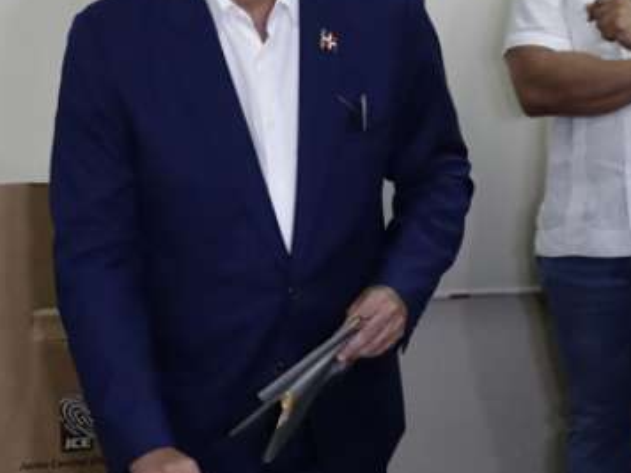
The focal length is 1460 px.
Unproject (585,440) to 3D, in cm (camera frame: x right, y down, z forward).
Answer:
(52, 39, 285)

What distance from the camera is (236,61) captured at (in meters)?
1.89

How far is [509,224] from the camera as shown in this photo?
127 inches

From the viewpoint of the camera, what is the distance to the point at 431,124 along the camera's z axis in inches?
78.7

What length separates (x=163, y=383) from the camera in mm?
1906

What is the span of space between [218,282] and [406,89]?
38cm

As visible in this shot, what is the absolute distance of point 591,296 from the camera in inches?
108

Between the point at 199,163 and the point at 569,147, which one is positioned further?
the point at 569,147

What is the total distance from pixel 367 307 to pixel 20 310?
0.73 meters

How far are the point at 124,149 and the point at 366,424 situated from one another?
0.49 m

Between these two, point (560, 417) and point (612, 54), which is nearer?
point (612, 54)

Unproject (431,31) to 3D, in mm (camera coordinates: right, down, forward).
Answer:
(160, -284, 2007)

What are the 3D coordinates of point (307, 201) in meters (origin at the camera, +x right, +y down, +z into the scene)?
(-0.01, -0.04, 1.85)

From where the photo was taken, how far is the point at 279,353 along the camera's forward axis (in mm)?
1880

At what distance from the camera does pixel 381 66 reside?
1908 millimetres

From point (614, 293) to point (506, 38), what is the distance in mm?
546

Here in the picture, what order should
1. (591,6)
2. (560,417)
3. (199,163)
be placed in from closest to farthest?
(199,163), (591,6), (560,417)

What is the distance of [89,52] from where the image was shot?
184 cm

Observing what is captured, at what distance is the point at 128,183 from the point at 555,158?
1.22 m

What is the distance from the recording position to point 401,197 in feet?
6.61

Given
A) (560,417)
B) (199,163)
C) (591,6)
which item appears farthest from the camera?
(560,417)

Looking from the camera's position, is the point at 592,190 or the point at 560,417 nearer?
the point at 592,190

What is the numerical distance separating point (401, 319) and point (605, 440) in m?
1.13
